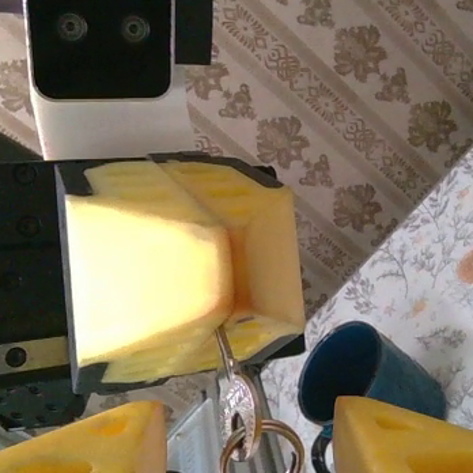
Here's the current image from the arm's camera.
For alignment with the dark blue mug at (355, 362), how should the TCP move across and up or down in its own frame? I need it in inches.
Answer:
right by 3.9in and down by 9.2in
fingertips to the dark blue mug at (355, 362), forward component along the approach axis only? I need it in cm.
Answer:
29.7cm
